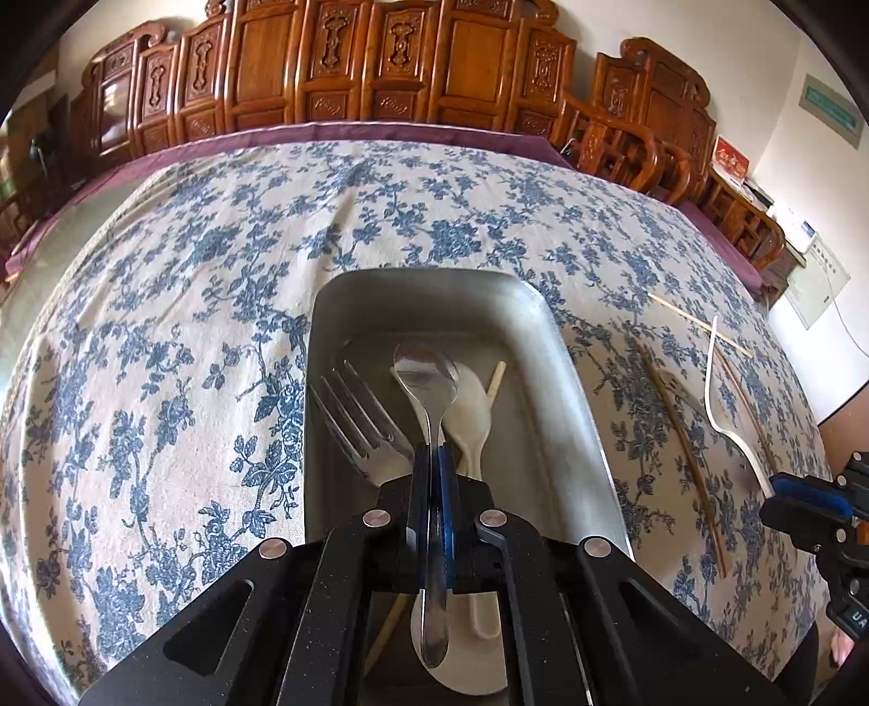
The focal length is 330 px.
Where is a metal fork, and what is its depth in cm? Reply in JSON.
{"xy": [378, 452], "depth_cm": 14.2}
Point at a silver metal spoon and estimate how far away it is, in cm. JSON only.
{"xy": [427, 373], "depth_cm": 14.5}
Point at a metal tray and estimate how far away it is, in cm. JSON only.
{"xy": [544, 461], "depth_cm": 17.6}
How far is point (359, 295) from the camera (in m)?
0.17
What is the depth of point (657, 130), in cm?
86.2
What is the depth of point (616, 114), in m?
0.84
